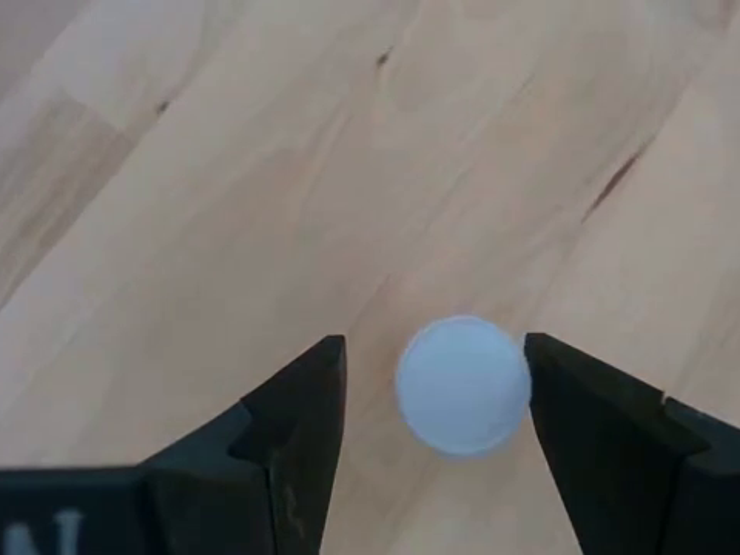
Input: Depth reading at the white cap? Use a full sentence.
Output: From the lens, the white cap is about 9.6 cm away.
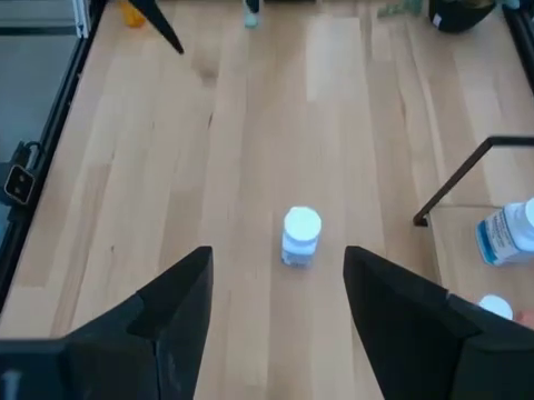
Input: Depth reading at the white cap at <492, 299>? Use a full sentence.
Output: From the lens, the white cap at <492, 299> is about 31.4 cm away.
